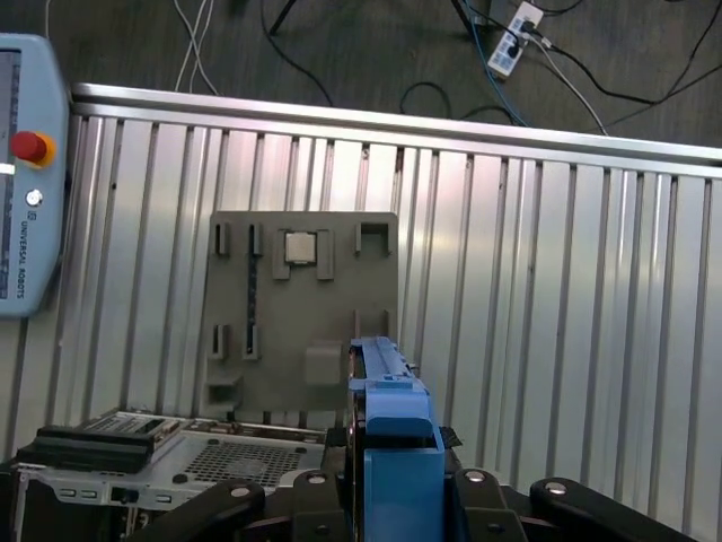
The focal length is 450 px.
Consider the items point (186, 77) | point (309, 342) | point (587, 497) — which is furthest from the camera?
point (186, 77)

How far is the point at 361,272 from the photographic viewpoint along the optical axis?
49.2 cm

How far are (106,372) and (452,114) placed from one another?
1.207 metres

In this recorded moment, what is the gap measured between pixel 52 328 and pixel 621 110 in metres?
1.580

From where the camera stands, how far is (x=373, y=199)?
50.7cm

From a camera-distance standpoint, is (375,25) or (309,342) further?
(375,25)

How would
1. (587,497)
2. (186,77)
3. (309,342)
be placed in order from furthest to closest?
(186,77) → (309,342) → (587,497)

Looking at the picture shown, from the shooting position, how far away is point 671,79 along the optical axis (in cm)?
139.9

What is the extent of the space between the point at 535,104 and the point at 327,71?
0.649 metres

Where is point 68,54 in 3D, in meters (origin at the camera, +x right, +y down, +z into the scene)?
(-0.898, -0.685, 1.370)

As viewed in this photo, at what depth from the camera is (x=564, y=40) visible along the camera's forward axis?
1.388m

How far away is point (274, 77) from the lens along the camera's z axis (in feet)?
4.485

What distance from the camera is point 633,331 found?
1.661ft

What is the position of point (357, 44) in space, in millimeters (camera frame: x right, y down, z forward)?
(-4, -712, 1371)

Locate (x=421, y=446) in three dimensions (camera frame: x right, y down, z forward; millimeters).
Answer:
(17, 47, 122)

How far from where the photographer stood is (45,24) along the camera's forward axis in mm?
1373

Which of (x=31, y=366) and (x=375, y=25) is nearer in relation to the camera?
(x=31, y=366)

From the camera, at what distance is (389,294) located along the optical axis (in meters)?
0.494

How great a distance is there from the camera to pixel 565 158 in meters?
0.511

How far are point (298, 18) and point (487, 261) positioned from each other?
3.969 feet

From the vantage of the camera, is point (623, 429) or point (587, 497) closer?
point (587, 497)

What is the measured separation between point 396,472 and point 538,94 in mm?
1506

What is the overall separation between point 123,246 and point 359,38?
1149 millimetres
